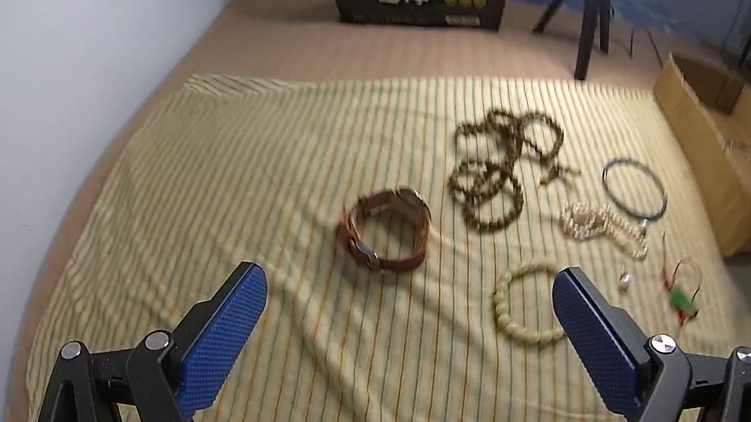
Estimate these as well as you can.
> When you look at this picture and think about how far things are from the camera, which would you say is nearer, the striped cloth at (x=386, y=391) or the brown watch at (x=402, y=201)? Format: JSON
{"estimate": "striped cloth"}
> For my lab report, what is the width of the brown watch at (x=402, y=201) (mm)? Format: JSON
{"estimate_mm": 59}
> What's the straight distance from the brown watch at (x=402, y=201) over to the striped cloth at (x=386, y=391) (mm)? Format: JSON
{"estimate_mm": 126}
